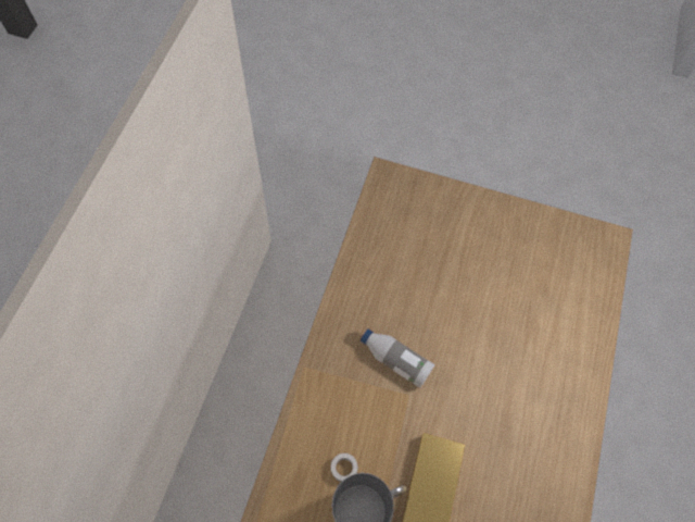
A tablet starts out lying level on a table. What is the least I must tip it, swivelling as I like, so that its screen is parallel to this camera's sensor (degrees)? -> 26 degrees
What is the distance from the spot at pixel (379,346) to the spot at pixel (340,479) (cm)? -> 24.9 centimeters
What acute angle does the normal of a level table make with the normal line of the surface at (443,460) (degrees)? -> 0 degrees
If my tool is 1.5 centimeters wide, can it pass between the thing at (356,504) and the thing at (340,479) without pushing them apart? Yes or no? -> no
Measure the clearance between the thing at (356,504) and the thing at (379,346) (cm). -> 18.9 centimeters
